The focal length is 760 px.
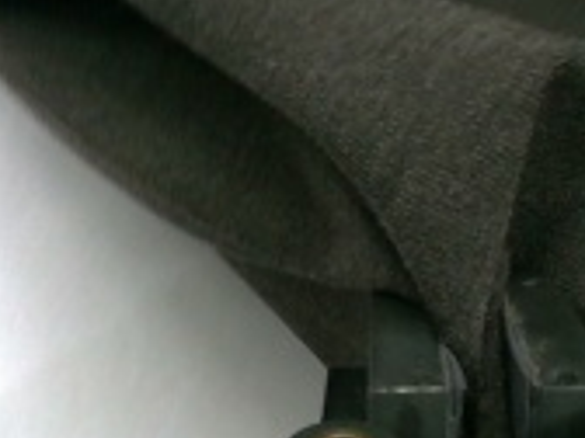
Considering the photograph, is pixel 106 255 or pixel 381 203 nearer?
pixel 381 203

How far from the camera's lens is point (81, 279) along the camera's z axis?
0.194 m

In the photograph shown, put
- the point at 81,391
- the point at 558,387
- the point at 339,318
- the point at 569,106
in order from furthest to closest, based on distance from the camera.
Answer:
the point at 81,391 → the point at 339,318 → the point at 569,106 → the point at 558,387

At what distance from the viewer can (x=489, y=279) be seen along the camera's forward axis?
8.8 centimetres

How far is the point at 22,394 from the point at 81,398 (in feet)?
0.043

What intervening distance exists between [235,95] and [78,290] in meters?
0.077

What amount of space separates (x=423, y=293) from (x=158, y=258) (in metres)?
0.118

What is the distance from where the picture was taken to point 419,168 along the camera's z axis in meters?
0.092

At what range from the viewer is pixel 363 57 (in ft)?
0.320

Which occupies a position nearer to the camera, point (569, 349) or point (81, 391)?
point (569, 349)

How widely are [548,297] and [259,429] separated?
0.339 feet

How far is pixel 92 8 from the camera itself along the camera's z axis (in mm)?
166

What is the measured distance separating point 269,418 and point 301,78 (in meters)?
0.103

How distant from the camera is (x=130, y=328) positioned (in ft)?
0.620

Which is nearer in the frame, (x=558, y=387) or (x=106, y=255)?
(x=558, y=387)

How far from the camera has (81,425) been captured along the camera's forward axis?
177 millimetres

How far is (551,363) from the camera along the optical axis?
7.7 cm

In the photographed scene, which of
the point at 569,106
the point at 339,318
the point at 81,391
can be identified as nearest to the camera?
the point at 569,106

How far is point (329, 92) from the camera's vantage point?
9.9 centimetres

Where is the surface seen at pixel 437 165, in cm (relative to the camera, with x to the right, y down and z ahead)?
(1.8, -0.7, 9.1)

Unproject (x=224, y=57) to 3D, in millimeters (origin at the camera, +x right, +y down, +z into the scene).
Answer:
(-10, -24, 118)

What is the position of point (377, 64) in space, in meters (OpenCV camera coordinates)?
(0.011, -0.019, 0.096)
